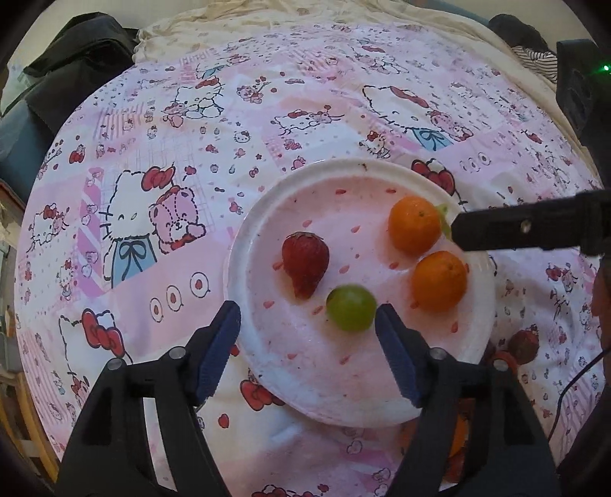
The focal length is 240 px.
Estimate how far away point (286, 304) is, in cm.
15.7
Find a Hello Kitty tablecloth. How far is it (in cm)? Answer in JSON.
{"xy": [152, 191], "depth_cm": 18.3}
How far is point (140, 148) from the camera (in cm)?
21.0
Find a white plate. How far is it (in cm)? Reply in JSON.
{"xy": [267, 214], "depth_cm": 17.0}
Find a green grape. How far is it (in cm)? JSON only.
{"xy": [351, 307], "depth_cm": 13.6}
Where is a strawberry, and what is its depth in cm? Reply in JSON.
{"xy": [305, 263], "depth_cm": 14.8}
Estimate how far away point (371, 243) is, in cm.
18.2
